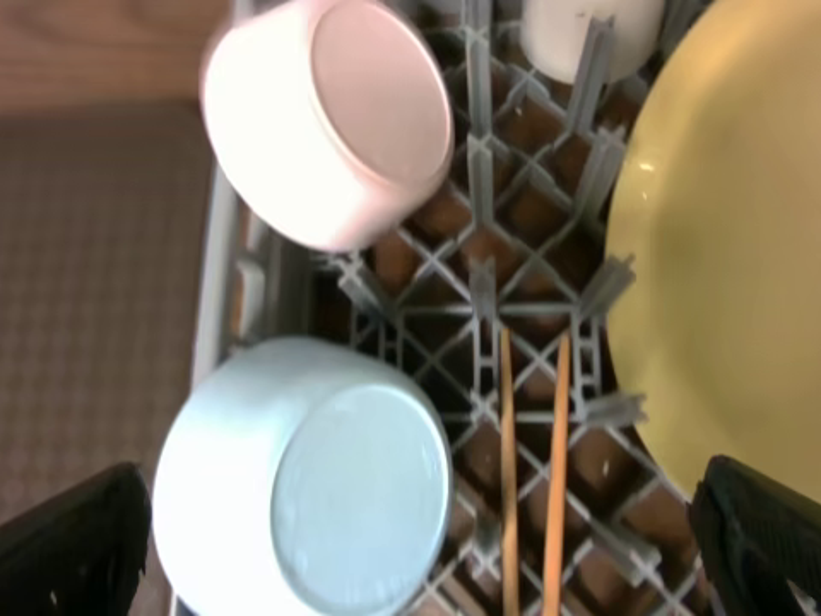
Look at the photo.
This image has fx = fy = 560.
- Fingers closer to the light blue bowl located at (307, 479) or the yellow plate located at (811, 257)?
- The light blue bowl.
- how far sideways is the chopsticks from the tool tip
- Right by 6.7 cm.
- What's the depth of the white cup in this frame?
- 29.0 cm.
- Please say if the white cup is on the left or right of the tool.
- Right.
- How far should the hand move laterally to line up with the white bowl located at (334, 110)?
- Left by 3.1 cm.
- image from the wrist: is it up or down to get on the white cup
- Up.
